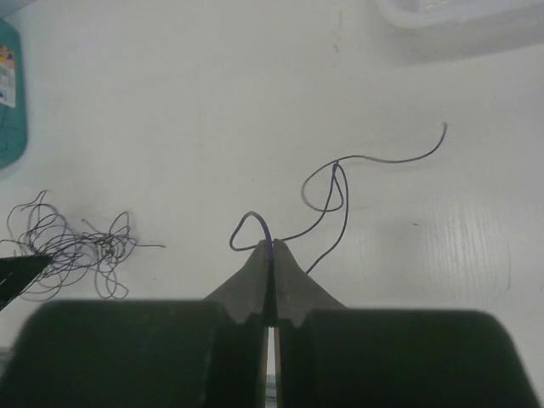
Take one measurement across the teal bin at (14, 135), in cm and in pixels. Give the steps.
True size ≈ 28.1 cm
Edge pixels: (13, 28), (13, 161)
Size in the image = 161 − 28 = 133 px
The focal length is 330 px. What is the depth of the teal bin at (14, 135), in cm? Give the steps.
Distance = focal length × true size / size in the image = 330 × 28.1 / 133 = 69.7 cm
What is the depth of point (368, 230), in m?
0.40
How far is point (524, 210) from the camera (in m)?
0.36
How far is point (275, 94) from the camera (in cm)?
48.4
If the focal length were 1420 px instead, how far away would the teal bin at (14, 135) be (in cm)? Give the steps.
Distance = focal length × true size / size in the image = 1420 × 28.1 / 133 = 300.0 cm
